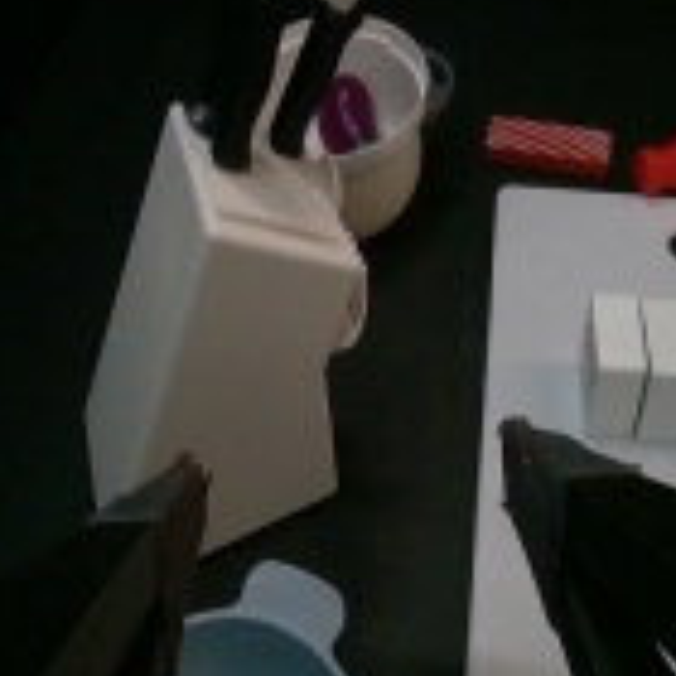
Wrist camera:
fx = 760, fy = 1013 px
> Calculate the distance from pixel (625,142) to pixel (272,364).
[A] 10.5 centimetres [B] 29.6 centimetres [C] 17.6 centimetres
B
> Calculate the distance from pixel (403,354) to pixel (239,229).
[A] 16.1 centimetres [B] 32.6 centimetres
A
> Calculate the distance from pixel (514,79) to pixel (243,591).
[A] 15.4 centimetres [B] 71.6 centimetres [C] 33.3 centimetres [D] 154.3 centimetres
C
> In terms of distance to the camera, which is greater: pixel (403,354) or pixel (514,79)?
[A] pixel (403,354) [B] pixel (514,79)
B
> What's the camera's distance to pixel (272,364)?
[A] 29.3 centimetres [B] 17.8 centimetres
A
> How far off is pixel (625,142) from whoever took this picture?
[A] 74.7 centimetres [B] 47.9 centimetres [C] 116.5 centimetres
B
